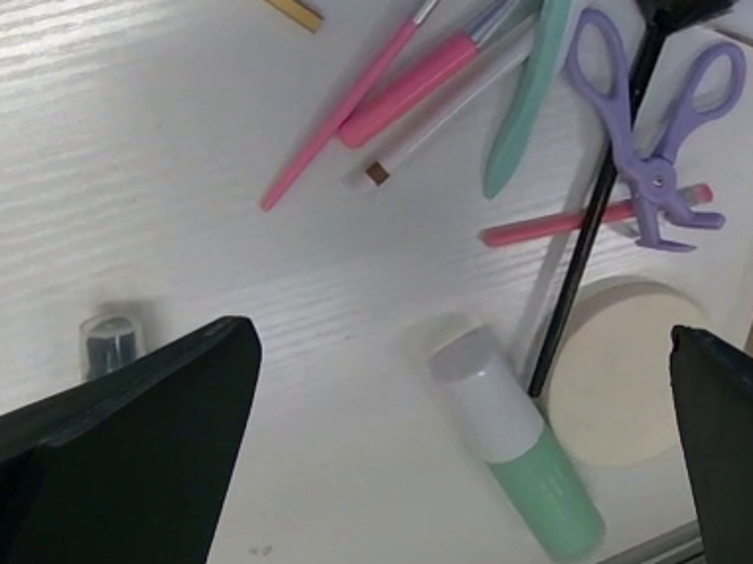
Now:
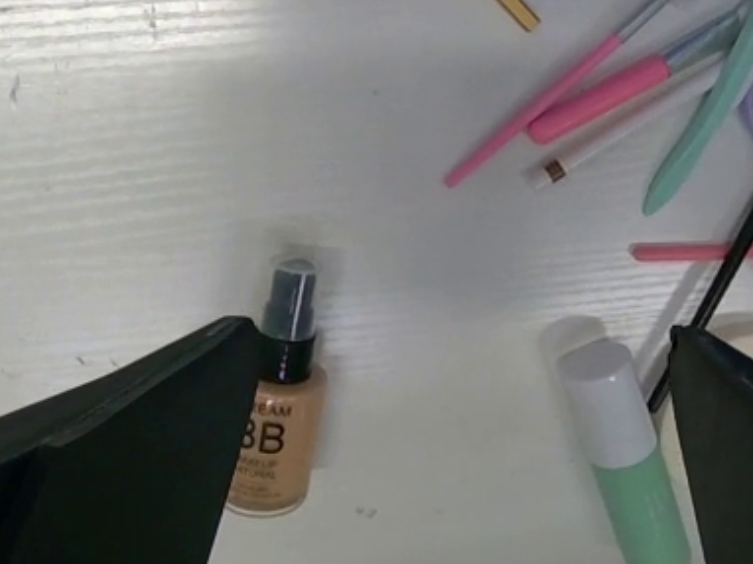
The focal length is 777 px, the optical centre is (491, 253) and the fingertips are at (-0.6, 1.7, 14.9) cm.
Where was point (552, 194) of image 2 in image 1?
[381, 196]
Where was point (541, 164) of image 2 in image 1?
[361, 168]
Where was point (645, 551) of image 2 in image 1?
[554, 533]
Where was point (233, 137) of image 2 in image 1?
[11, 202]
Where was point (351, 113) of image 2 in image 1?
[137, 153]
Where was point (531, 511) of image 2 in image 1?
[436, 515]
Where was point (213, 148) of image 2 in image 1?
out of view
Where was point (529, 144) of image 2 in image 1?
[343, 150]
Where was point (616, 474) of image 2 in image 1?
[509, 466]
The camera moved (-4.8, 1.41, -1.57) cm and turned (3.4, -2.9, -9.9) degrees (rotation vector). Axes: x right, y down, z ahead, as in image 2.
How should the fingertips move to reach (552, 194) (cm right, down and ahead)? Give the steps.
In image 1: (381, 196)
Lens distortion: small
With the camera's turn undone = (381, 196) rotated by (-3.4, 2.9, 9.9) degrees = (428, 228)
Shift in x = 428 - 552 = -124 px
Pixels from centre = 428 - 491 = -63 px
Depth = (focal length × move right - pixels from centre × move ahead) / shift = (777 × (-4.8) - (-63) × (-1.57)) / (-124) = (-3729.6 - 98.91) / (-124) = -3828.51 / (-124) = 30.9 cm
Right of the camera = (x - centre x) × depth / focal length = (552 - 491) × 30.9 / 777 = 2.4 cm
Down from the camera = (y - centre y) × depth / focal length = (194 - 253) × 30.9 / 777 = -2.3 cm
Offset = (right, down, depth) - fingertips = (2.4, -2.3, 30.9) - (-0.6, 1.7, 14.9) = (3.0, -4.0, 16.0) cm
Would the fingertips close on that exact spot? no
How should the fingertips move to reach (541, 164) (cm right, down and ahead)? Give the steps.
In image 1: (361, 168)
Lens distortion: small
With the camera's turn undone = (361, 168) rotated by (-3.4, 2.9, 9.9) degrees = (414, 197)
Shift in x = 414 - 541 = -127 px
Pixels from centre = 414 - 491 = -77 px
Depth = (focal length × move right - pixels from centre × move ahead) / shift = (777 × (-4.8) - (-77) × (-1.57)) / (-127) = (-3729.6 - 120.89) / (-127) = -3850.49 / (-127) = 30.3 cm
Right of the camera = (x - centre x) × depth / focal length = (541 - 491) × 30.3 / 777 = 1.9 cm
Down from the camera = (y - centre y) × depth / focal length = (164 - 253) × 30.3 / 777 = -3.5 cm
Offset = (right, down, depth) - fingertips = (1.9, -3.5, 30.3) - (-0.6, 1.7, 14.9) = (2.5, -5.2, 15.4) cm
Would the fingertips close on that exact spot? no
